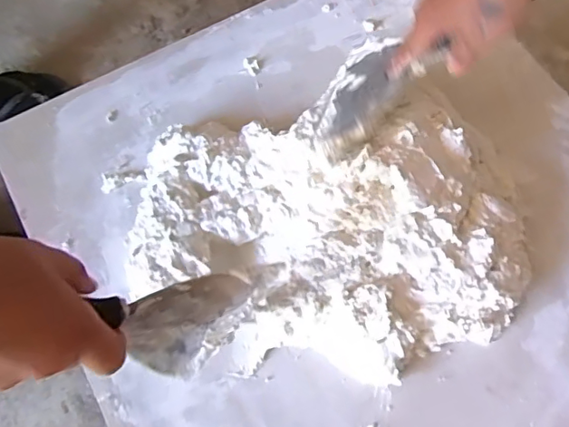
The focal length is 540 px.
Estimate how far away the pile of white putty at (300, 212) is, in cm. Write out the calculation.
Endpoints: (127, 236), (525, 236)
Physical span ≈ 38.0 cm
Span in pixels = 525 − 127 = 398 px
Depth = focal length × physical span ÷ span in pixels = 540 × 38.0 ÷ 398 = 51.6 cm
